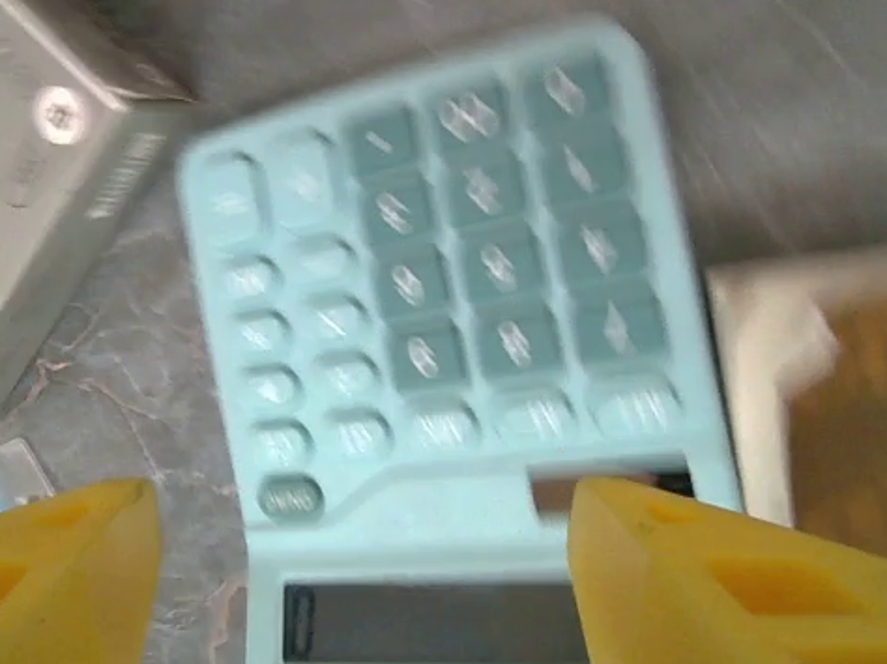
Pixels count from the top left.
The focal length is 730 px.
Query: Is the pale blue calculator located right of the jaws in this frame?
A) Yes B) No
Result: A)
Query: Does pushing the gripper 0.1 m ahead make its fingertips overshoot the pale blue calculator?
A) No B) Yes
Result: B)
